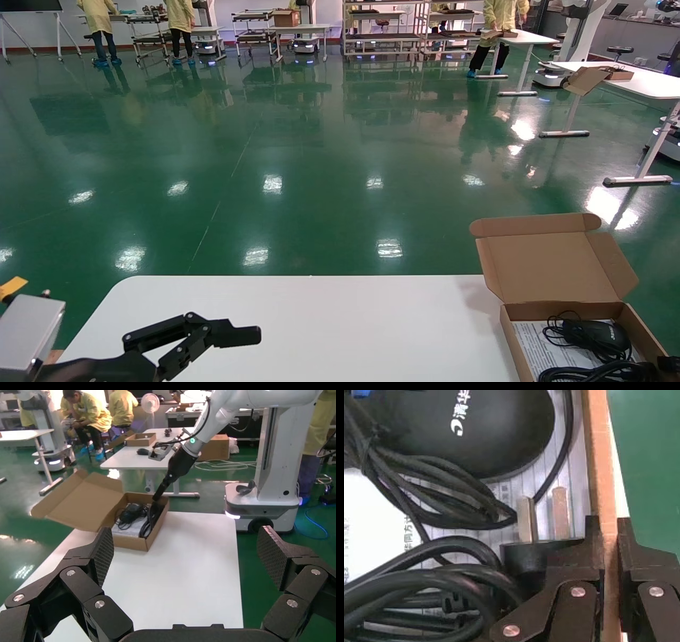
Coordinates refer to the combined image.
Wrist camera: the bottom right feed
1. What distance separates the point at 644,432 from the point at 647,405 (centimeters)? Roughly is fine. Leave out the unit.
5
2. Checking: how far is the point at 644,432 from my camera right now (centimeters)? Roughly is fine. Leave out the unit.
76
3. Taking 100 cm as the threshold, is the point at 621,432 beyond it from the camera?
no
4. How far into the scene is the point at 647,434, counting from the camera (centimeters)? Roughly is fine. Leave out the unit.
76
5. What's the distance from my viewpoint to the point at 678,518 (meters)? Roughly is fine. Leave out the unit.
0.73
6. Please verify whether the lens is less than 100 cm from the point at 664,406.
yes
